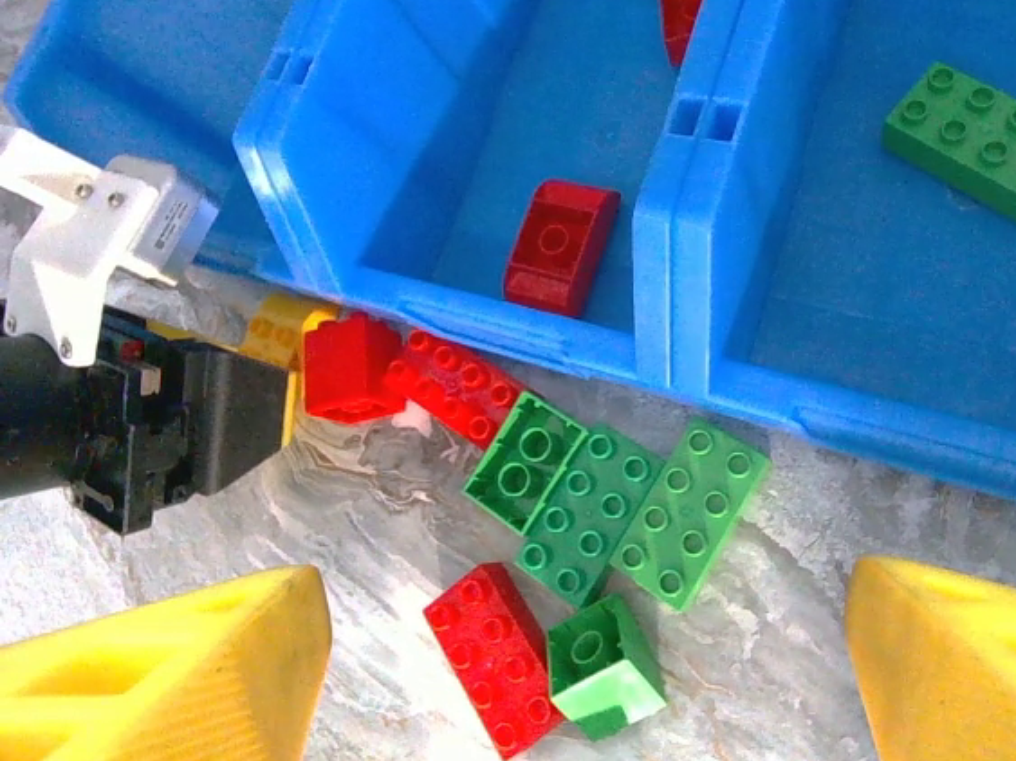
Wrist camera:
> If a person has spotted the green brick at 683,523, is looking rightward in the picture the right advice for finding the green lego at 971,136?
Yes
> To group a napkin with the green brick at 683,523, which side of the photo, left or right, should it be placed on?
Right
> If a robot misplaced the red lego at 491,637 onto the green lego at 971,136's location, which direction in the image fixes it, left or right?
Left
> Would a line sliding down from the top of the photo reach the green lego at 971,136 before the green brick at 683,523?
Yes
